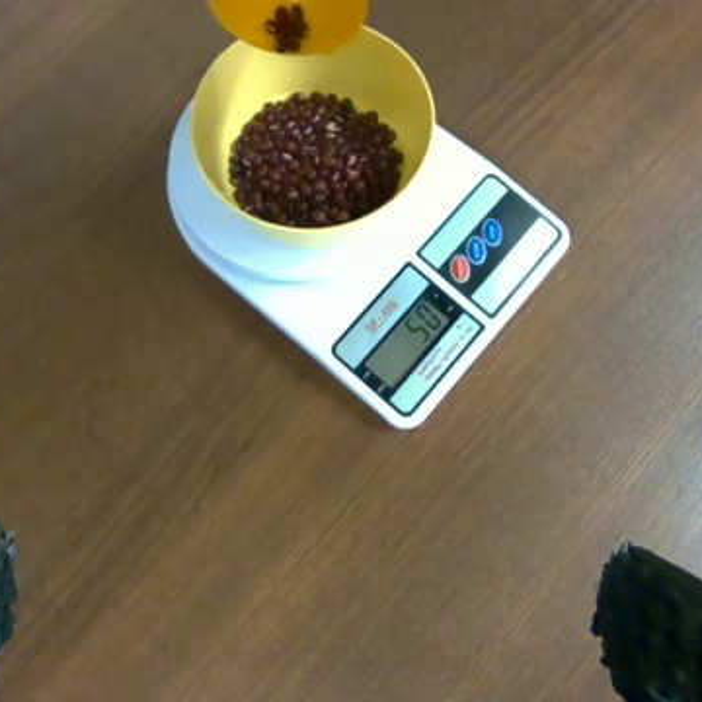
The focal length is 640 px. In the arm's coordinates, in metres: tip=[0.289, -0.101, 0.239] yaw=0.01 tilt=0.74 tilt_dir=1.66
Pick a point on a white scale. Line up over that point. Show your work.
White scale: pixel (396, 301)
Going straight down, the gripper lands at: (348, 547)
Gap right in the picture ≈ 0.027 m
Gap up in the picture ≈ 0.131 m
Picture right, in the arm's axes = (cos(yaw), sin(yaw)) = (cos(0.01), sin(0.01)) = (1.000, 0.010)
Picture up, in the arm's axes = (-sin(yaw), cos(yaw)) = (-0.010, 1.000)
Move = gap right * picture right + gap up * picture up = 0.027 * (1.000, 0.010) + 0.131 * (-0.010, 1.000) = (0.026, 0.131) m
New position = tip + move = (0.289, -0.101) + (0.026, 0.131) = (0.315, 0.030) m
Length of the move = sqrt(0.026^2 + 0.131^2) = 0.134 m
Lined up before the move (within 0.02 m)? 0.134 >= 0.02, so no
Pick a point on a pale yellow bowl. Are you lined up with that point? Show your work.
Pale yellow bowl: pixel (252, 77)
Going straight down, the gripper lands at: (348, 547)
Gap right in the picture ≈ -0.049 m
Gap up in the picture ≈ 0.240 m
Picture right, in the arm's axes = (cos(yaw), sin(yaw)) = (cos(0.01), sin(0.01)) = (1.000, 0.010)
Picture up, in the arm's axes = (-sin(yaw), cos(yaw)) = (-0.010, 1.000)
Move = gap right * picture right + gap up * picture up = -0.049 * (1.000, 0.010) + 0.240 * (-0.010, 1.000) = (-0.051, 0.240) m
New position = tip + move = (0.289, -0.101) + (-0.051, 0.240) = (0.238, 0.139) m
Length of the move = sqrt((-0.051)^2 + 0.240^2) = 0.245 m
Lined up (within 0.02 m)? 0.245 >= 0.02, so no
